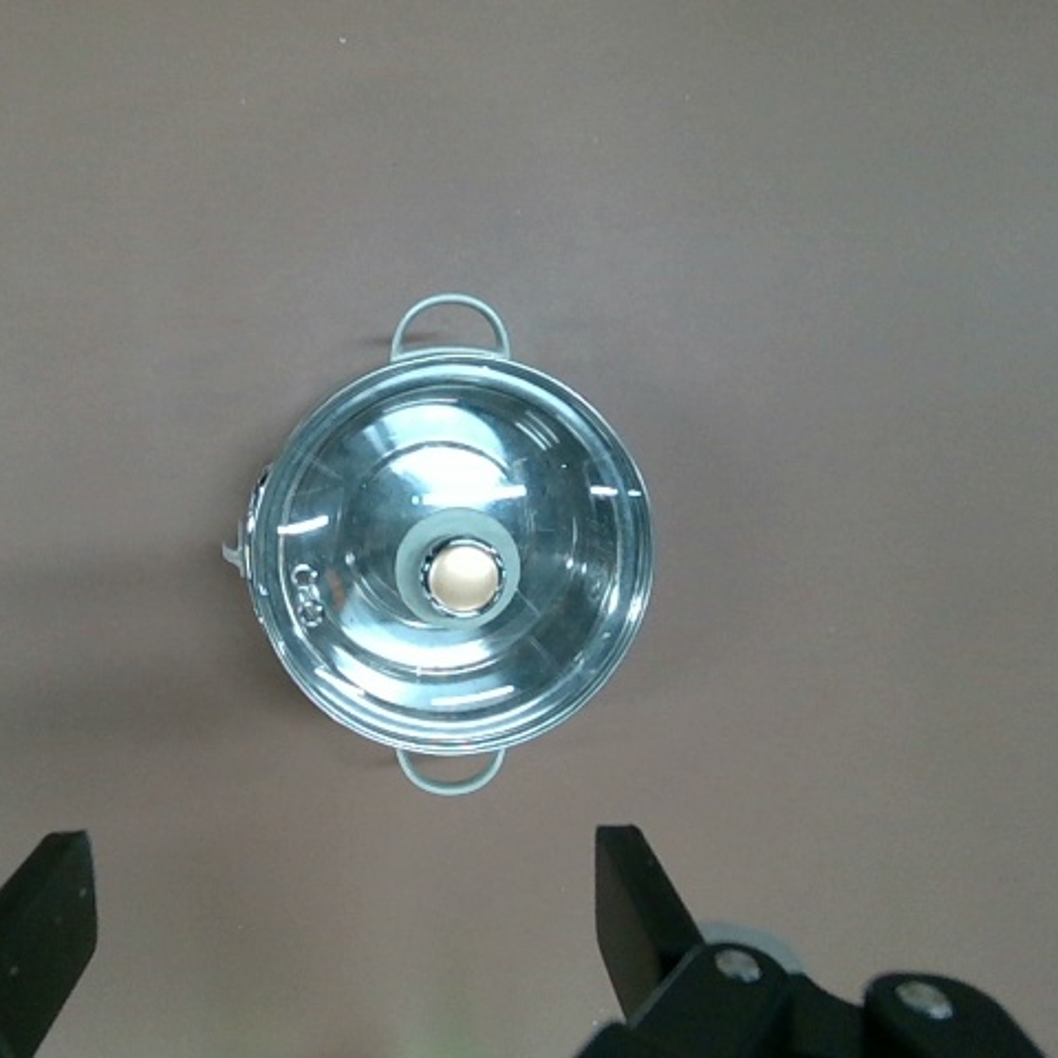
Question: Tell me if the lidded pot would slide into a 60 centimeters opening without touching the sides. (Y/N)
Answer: Y

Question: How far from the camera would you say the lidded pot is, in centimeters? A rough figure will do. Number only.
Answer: 46

